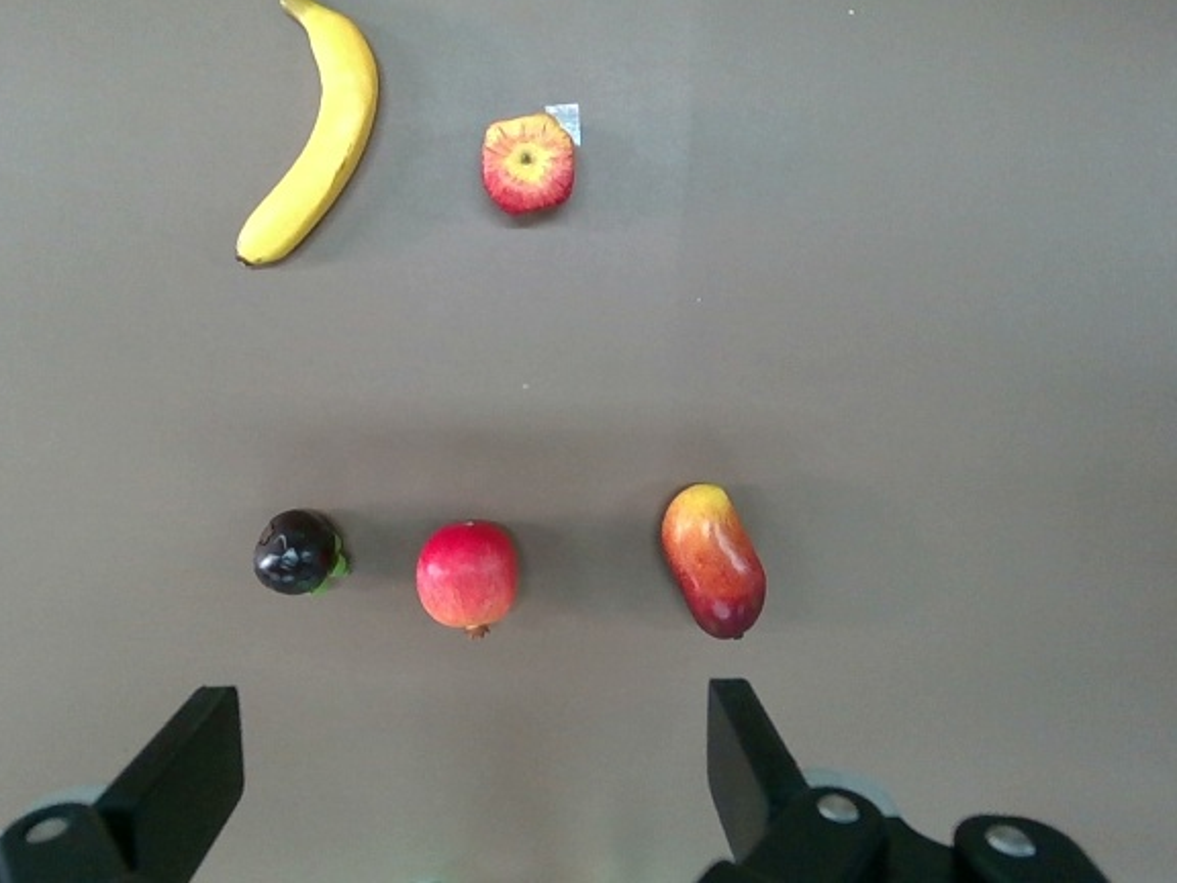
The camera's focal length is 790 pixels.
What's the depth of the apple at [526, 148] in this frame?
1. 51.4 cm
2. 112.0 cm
1. 51.4 cm
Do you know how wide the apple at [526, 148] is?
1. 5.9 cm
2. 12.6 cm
1. 5.9 cm
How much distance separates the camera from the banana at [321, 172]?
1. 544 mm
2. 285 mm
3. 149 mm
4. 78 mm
1. 544 mm
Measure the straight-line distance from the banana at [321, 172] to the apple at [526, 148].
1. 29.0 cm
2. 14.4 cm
2. 14.4 cm
